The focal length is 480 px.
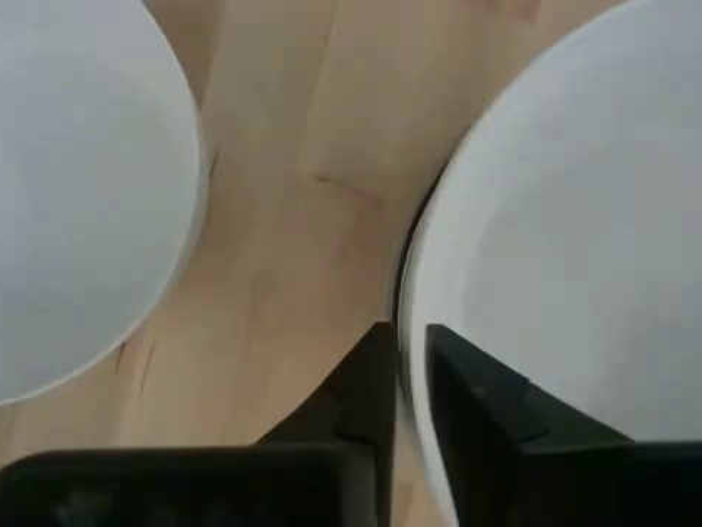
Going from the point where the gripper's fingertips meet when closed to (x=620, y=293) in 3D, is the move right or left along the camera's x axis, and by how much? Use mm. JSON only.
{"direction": "right", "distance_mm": 63}

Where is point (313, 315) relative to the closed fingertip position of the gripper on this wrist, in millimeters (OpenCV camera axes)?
(-32, 4, 101)

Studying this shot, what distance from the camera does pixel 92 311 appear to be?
20.1 centimetres

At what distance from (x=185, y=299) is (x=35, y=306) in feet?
0.191

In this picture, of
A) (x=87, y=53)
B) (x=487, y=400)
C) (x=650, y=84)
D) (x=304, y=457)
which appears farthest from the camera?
(x=87, y=53)

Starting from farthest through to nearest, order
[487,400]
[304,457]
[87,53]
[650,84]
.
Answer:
[87,53] → [650,84] → [487,400] → [304,457]

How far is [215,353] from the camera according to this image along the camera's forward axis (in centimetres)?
21.1

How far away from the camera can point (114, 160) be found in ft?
0.674

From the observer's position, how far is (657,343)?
0.446 feet

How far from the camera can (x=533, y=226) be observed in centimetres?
13.1

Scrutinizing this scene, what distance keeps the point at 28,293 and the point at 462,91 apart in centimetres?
20.2

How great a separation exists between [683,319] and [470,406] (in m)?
0.100

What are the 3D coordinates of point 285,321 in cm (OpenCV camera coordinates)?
(-2.8, 2.5, 21.0)

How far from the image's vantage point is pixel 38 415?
213 mm

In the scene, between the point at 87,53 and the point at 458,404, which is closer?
the point at 458,404

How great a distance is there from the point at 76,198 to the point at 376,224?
0.416ft

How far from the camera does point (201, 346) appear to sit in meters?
0.211

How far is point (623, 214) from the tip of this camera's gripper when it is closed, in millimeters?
74

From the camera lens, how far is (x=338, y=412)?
0.065 metres

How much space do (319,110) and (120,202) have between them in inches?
3.66

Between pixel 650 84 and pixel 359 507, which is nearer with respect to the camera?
pixel 359 507

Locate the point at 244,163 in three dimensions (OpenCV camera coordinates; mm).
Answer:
(-45, -43, 208)

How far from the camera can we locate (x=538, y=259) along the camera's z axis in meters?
0.132

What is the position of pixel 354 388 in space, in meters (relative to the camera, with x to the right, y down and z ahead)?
(0.001, 0.019, 0.072)

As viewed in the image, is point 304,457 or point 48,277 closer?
point 304,457

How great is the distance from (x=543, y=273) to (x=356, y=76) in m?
0.123

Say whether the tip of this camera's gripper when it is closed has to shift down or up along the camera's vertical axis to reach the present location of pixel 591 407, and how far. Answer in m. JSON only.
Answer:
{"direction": "down", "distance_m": 0.024}
